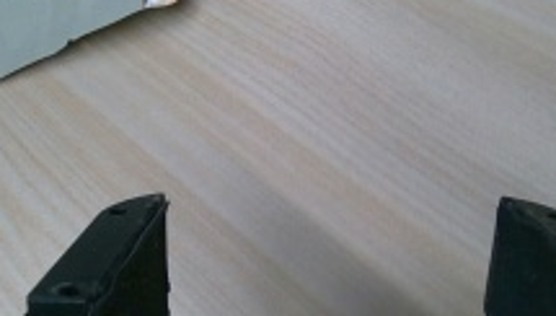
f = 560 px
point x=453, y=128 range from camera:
13.9 cm
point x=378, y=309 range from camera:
12.8 cm
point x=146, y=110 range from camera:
16.4 cm
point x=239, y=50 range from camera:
16.3 cm
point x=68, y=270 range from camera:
7.2 cm
